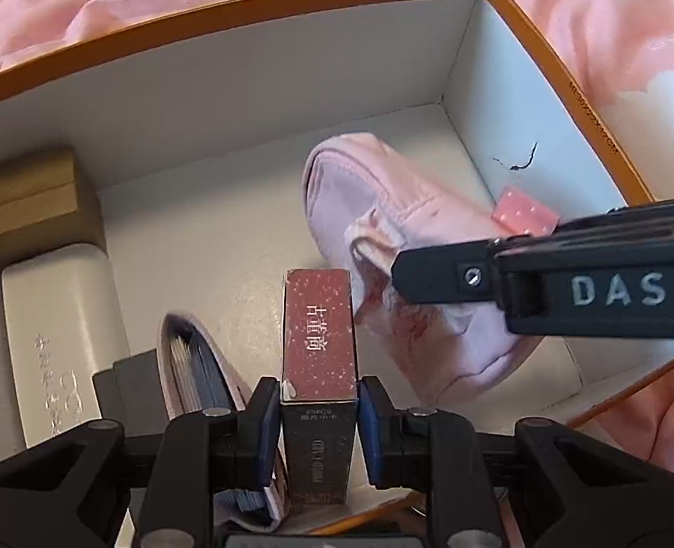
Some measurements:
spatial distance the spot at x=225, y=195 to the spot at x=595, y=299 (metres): 0.24
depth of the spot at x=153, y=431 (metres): 0.18
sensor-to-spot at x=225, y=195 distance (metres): 0.30
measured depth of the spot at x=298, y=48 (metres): 0.26
